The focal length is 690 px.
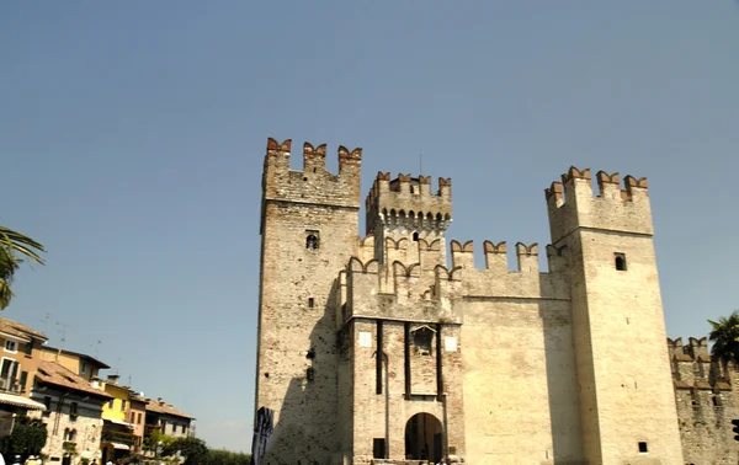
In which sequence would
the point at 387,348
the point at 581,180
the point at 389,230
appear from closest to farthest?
the point at 387,348
the point at 581,180
the point at 389,230

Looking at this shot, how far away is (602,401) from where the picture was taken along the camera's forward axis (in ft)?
89.6

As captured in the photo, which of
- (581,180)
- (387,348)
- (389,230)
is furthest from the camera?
(389,230)

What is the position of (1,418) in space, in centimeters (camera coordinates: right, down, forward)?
(-1520, 772, 2855)

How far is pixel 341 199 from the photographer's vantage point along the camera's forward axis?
30.8 meters

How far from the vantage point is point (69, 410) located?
3678 centimetres

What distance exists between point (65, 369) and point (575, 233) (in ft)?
99.4

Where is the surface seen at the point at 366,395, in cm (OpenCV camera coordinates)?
(-11, 583, 2467)

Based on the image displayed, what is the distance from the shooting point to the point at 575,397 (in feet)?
94.1

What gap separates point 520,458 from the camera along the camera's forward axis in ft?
89.0

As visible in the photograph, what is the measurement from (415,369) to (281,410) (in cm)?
567

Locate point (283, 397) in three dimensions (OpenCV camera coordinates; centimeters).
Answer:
(-338, 654, 2725)

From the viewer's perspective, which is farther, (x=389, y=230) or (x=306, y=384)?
(x=389, y=230)

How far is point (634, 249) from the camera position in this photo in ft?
98.9

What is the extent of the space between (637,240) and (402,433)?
13940 mm

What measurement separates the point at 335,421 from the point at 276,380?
2.85 meters

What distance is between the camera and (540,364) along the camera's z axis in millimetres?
28688

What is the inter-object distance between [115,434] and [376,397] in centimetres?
2619

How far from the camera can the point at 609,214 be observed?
1192 inches

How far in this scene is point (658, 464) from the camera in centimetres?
2706

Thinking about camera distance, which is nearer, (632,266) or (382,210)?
(632,266)

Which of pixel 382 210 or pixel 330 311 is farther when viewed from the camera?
pixel 382 210

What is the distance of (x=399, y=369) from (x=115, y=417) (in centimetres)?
2957
